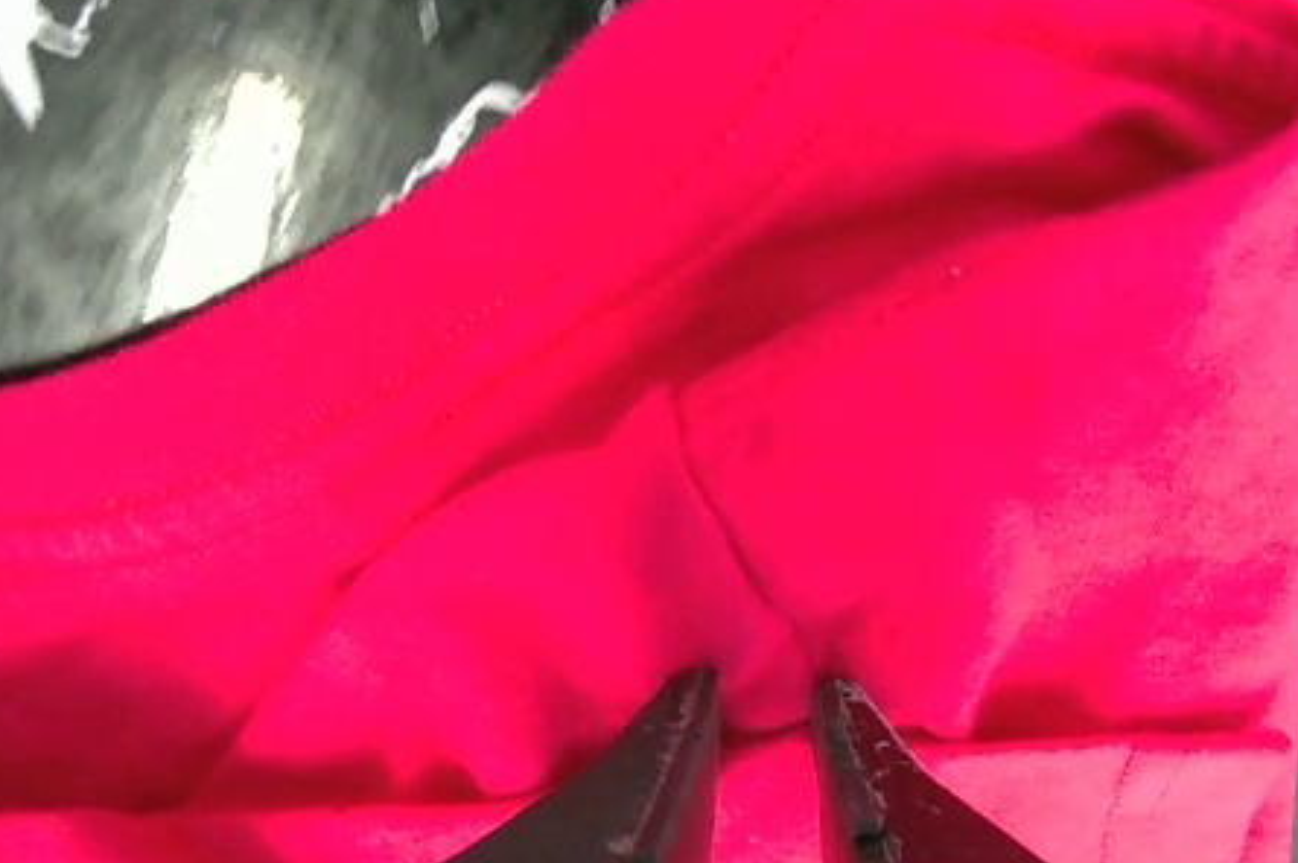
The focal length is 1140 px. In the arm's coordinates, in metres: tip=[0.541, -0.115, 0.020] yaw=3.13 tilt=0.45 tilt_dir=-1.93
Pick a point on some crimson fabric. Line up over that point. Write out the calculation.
Crimson fabric: at (867, 333)
Where the gripper would land: (762, 697)
Gap right in the image ≈ 0.010 m
Gap up in the image ≈ 0.050 m
Image right, in the arm's axes = (cos(yaw), sin(yaw)) = (cos(3.13), sin(3.13)) = (-1.000, 0.012)
Image up, in the arm's axes = (-sin(yaw), cos(yaw)) = (-0.012, -1.000)
Move = gap right × image right + gap up × image up = 0.010 × (-1.000, 0.012) + 0.050 × (-0.012, -1.000) = (-0.011, -0.050) m
Goal = tip + move = (0.541, -0.115) + (-0.011, -0.050) = (0.530, -0.165) m
Length of the move = √((-0.011)² + (-0.050)²) = 0.051 m
Lined up to begin with (within 0.02 m)? 0.051 ≥ 0.02, so no
